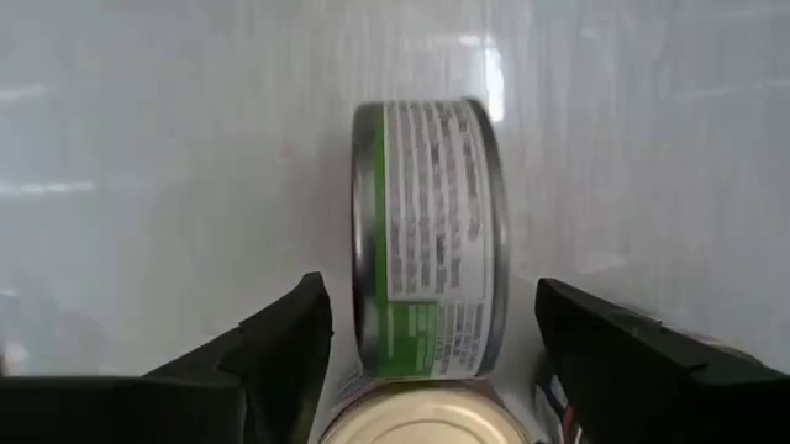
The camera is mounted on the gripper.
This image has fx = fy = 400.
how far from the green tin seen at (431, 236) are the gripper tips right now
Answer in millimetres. 34 millimetres
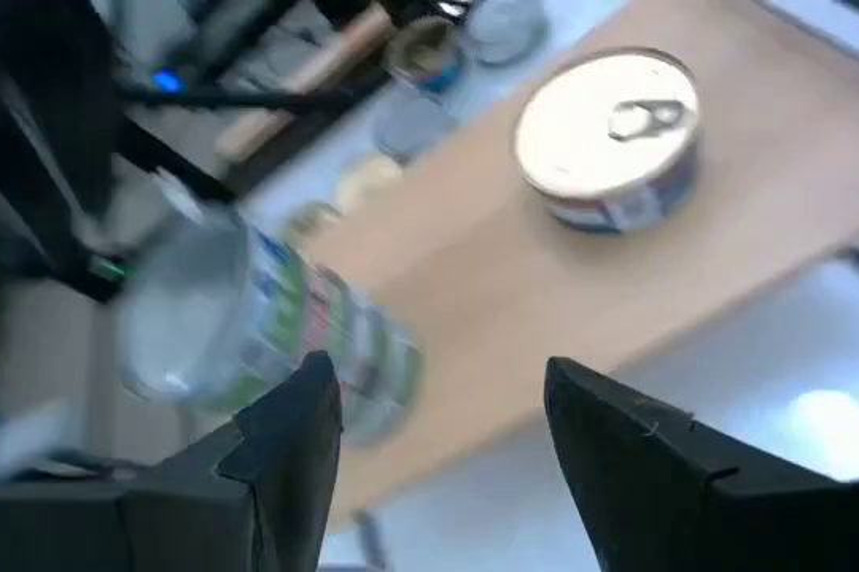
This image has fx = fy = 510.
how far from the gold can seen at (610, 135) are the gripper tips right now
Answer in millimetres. 177 millimetres
